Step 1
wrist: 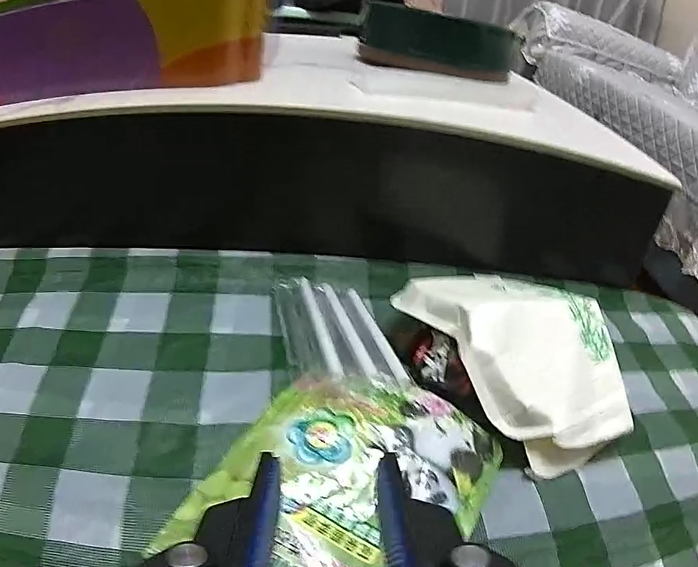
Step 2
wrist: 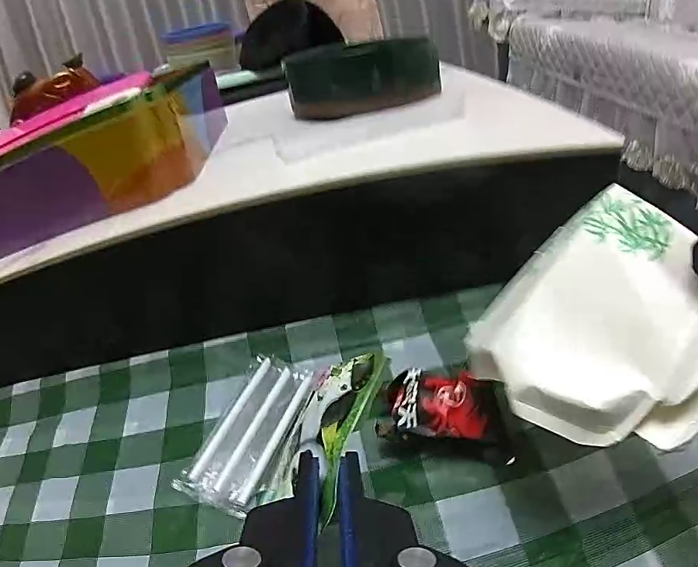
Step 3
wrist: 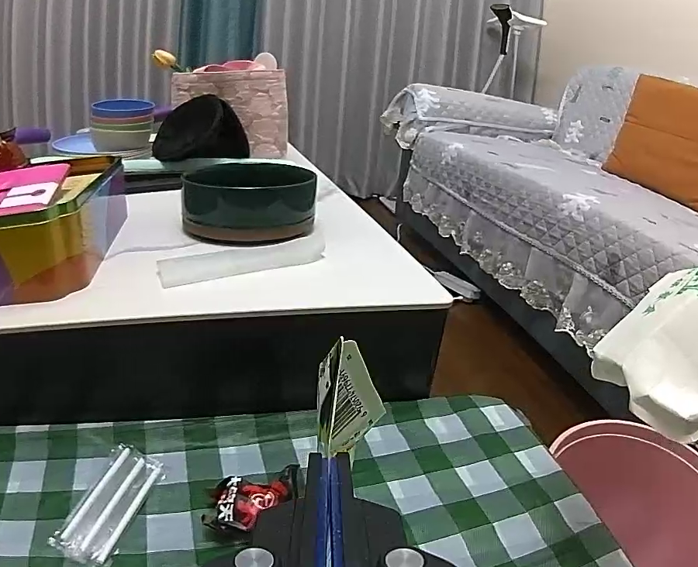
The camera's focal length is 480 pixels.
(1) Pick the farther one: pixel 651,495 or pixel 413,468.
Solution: Pixel 651,495
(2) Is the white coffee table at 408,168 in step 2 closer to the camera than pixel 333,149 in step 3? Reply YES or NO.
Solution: YES
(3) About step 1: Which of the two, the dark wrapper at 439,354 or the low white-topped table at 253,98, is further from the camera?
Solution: The low white-topped table
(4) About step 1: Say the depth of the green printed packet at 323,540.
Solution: Roughly 14.6 cm
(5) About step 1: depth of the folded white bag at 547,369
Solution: Roughly 19.6 cm
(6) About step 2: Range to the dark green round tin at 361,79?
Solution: Roughly 37.1 cm
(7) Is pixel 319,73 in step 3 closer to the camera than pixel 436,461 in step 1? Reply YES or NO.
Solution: NO
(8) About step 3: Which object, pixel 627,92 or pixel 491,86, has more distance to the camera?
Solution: Pixel 491,86
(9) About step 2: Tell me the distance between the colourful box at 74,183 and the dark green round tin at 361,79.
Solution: Roughly 23.6 cm
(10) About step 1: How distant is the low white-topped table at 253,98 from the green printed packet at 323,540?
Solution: Roughly 21.9 cm
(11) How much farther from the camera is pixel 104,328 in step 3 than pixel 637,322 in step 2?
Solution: 16.6 cm
